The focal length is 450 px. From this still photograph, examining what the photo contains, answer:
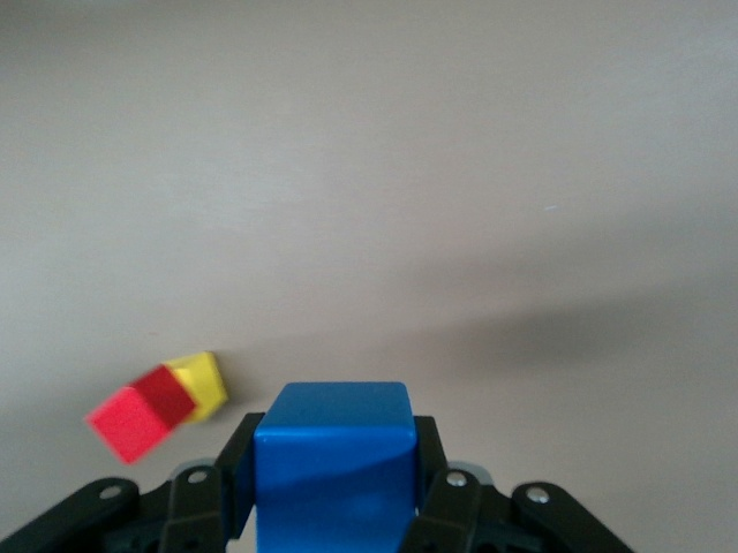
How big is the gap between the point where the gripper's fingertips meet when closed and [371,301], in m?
0.24

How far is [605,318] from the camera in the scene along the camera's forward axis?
38.9 cm

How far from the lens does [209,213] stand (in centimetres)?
40.5

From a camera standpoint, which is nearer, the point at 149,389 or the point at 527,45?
the point at 149,389

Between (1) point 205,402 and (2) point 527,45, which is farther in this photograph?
(1) point 205,402

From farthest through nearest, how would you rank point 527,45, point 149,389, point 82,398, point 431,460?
1. point 82,398
2. point 527,45
3. point 149,389
4. point 431,460

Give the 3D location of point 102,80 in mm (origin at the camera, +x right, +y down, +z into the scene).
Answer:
(-241, -177, 394)

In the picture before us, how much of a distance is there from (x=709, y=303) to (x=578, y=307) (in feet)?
0.36

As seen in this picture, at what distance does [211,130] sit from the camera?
39.3cm

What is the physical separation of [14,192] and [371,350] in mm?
368

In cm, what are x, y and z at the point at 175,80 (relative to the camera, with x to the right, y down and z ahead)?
(-17.2, -17.4, 38.9)

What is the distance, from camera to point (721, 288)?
0.38 metres

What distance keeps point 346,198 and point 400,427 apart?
0.923 ft

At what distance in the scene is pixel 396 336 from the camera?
0.41 meters

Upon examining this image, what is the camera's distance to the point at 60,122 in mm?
403

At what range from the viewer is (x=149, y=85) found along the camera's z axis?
39.1 cm

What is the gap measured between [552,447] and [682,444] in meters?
0.11

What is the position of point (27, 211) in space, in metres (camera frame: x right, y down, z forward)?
(-0.327, -0.063, 0.419)

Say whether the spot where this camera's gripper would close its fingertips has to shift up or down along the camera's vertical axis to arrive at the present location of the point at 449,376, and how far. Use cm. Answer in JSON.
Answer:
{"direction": "down", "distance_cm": 3.0}

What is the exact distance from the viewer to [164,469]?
0.45 meters

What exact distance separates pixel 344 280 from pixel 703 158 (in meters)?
0.32

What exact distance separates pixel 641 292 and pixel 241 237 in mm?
356

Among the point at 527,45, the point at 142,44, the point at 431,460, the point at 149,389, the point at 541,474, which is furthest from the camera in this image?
the point at 541,474

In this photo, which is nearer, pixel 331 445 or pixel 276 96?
pixel 331 445

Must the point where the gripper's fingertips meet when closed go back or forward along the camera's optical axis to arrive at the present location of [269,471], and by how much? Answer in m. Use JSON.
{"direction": "back", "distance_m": 0.029}

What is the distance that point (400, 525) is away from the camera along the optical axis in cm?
13.6

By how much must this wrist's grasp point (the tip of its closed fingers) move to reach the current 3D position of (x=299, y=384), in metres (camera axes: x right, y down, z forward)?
(-0.019, -0.016, 0.019)
